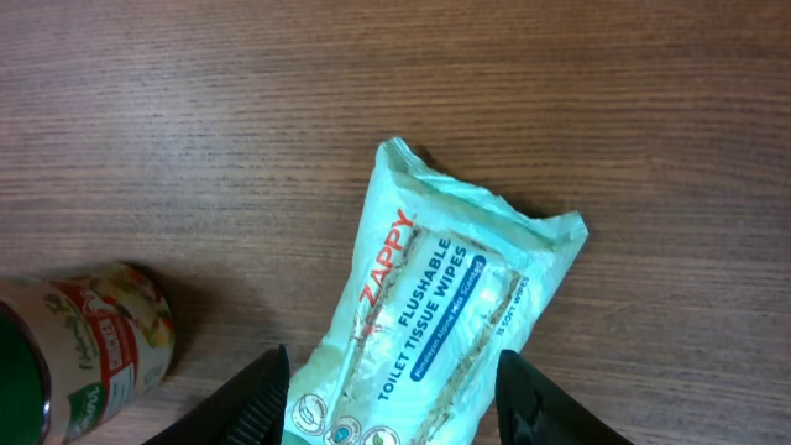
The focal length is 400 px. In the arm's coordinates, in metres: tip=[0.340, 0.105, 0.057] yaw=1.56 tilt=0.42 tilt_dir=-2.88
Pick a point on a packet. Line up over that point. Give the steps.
Packet: at (460, 263)
Going straight down, the gripper lands at: (405, 323)
Offset right in the picture ≈ 0.018 m
Offset up in the picture ≈ 0.020 m
Picture right, in the arm's axes = (cos(yaw), sin(yaw)) = (cos(1.56), sin(1.56)) = (0.011, 1.000)
Picture up, in the arm's axes = (-sin(yaw), cos(yaw)) = (-1.000, 0.011)
Move = offset right * picture right + offset up * picture up = 0.018 * (0.011, 1.000) + 0.020 * (-1.000, 0.011) = (-0.020, 0.018) m
Target = tip + move = (0.340, 0.105) + (-0.020, 0.018) = (0.320, 0.123) m
Distance to move = sqrt((-0.020)^2 + 0.018^2) = 0.027 m
Lined up to begin with (within 0.02 m)? 0.027 >= 0.02, so no
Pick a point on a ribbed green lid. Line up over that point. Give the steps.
Ribbed green lid: at (20, 378)
Going straight down, the gripper lands at: (405, 323)
Offset right in the picture ≈ -0.107 m
Offset up in the picture ≈ -0.011 m
Picture right, in the arm's axes = (cos(yaw), sin(yaw)) = (cos(1.56), sin(1.56)) = (0.011, 1.000)
Picture up, in the arm's axes = (-sin(yaw), cos(yaw)) = (-1.000, 0.011)
Move = offset right * picture right + offset up * picture up = -0.107 * (0.011, 1.000) + (-0.011) * (-1.000, 0.011) = (0.010, -0.107) m
Target = tip + move = (0.340, 0.105) + (0.010, -0.107) = (0.350, -0.002) m
Distance to move = sqrt(0.010^2 + (-0.107)^2) = 0.107 m
Lined up to begin with (within 0.02 m)? 0.107 >= 0.02, so no
